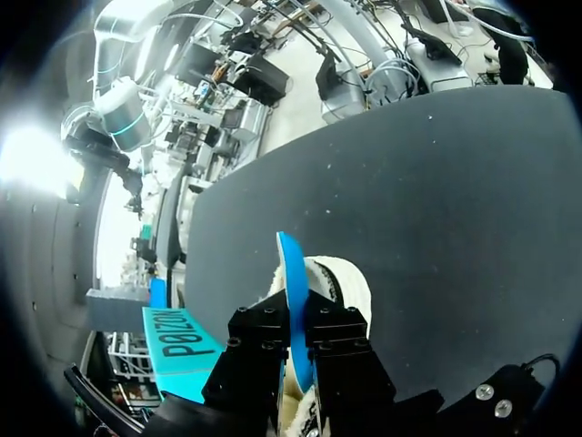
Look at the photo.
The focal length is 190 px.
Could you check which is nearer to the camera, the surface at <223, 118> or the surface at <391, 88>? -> The surface at <391, 88>.
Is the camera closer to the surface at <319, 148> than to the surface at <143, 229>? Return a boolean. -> True
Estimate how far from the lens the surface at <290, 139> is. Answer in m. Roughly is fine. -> 1.50 m.
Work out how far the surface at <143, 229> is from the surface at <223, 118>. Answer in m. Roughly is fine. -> 4.21 m.
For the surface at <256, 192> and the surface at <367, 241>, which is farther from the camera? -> The surface at <256, 192>.
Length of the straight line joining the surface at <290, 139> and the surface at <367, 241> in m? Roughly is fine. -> 1.52 m.
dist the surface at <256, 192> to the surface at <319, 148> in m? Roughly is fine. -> 0.13 m.
